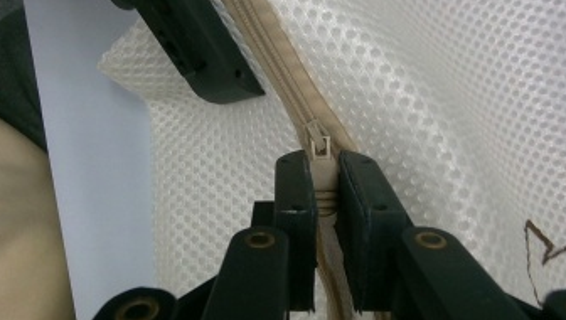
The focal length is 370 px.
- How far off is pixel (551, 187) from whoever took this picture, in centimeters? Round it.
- 14 centimeters
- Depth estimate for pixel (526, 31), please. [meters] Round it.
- 0.15 meters
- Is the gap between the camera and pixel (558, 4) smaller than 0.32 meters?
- yep
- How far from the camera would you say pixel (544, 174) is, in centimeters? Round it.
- 15 centimeters
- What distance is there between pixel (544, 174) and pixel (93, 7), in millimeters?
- 208 millimeters
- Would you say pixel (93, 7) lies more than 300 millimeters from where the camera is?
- nope
